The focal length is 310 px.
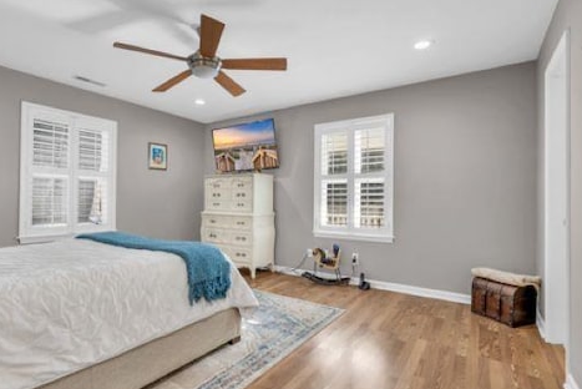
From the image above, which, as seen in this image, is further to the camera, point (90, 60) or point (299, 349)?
point (90, 60)

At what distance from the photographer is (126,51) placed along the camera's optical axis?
286 cm

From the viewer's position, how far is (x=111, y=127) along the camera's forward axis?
13.4ft

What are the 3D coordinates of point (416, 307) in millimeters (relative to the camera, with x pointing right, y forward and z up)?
(1284, 3330, -1171)

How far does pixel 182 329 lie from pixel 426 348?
1798mm

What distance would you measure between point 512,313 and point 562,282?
48 cm

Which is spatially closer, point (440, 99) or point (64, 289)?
point (64, 289)

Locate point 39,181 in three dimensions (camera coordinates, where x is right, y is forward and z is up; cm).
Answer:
(-292, 341, 15)

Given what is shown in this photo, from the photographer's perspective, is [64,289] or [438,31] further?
[438,31]

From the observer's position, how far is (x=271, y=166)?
4.74 meters

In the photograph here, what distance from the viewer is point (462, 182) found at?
355 centimetres

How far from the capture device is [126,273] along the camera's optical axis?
171cm

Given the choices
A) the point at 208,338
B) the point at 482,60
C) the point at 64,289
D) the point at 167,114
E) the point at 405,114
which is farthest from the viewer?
the point at 167,114

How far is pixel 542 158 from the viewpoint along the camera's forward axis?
2802 mm

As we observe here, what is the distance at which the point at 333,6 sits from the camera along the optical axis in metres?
2.29

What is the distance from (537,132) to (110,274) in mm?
3770

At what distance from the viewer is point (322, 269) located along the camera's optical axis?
14.4ft

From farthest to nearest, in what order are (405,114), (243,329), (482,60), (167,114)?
1. (167,114)
2. (405,114)
3. (482,60)
4. (243,329)

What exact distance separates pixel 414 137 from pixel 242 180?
2.34 m

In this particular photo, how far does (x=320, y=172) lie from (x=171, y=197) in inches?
95.5

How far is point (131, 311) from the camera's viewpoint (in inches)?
65.9

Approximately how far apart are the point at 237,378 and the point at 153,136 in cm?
383

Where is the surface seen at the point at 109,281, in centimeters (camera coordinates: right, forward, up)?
(-99, 162, -47)
